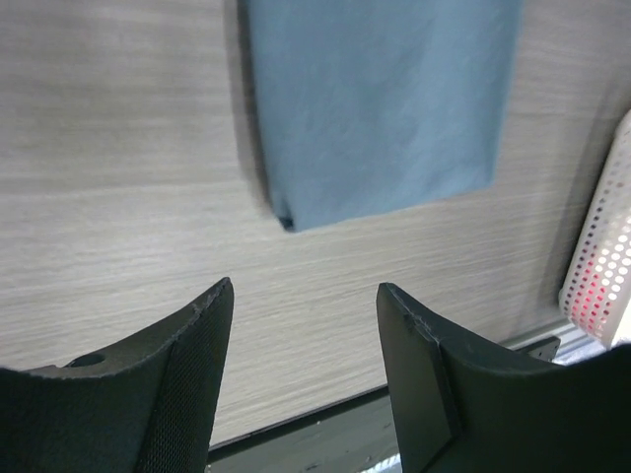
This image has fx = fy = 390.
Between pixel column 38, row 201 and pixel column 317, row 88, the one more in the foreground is pixel column 38, row 201.
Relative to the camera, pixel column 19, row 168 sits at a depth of 184 mm.
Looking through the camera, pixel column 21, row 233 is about 195 mm away.
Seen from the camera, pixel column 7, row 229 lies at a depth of 192 mm.
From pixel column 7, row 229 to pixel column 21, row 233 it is 6 mm.
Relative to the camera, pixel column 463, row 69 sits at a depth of 277 mm.
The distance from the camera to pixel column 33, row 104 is 178 mm.
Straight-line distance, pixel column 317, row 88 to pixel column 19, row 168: 160 mm.
